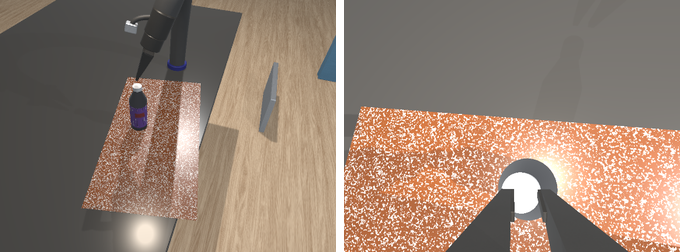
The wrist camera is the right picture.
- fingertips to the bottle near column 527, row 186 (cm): 2.3
